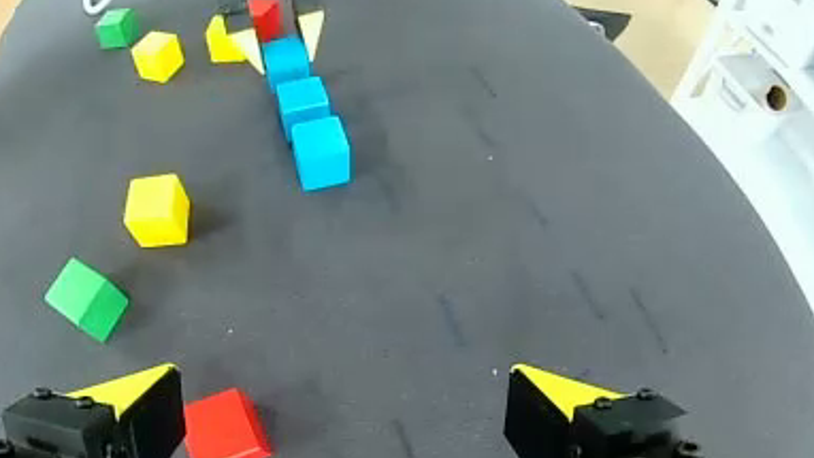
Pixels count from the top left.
Prompt: I need the width of the blue cube at pixel 320,145.
Response: 1.2 inches

Prompt: I'd like the distance from the camera to the yellow cube at pixel 156,203.
Response: 9.2 inches

Prompt: From where the camera stands, is the green cube at pixel 79,295 or the blue cube at pixel 320,145 closer?
Response: the green cube

Prompt: Please determine how far apart the blue cube at pixel 320,145 and the red cube at pixel 226,442 are.
Response: 6.6 inches

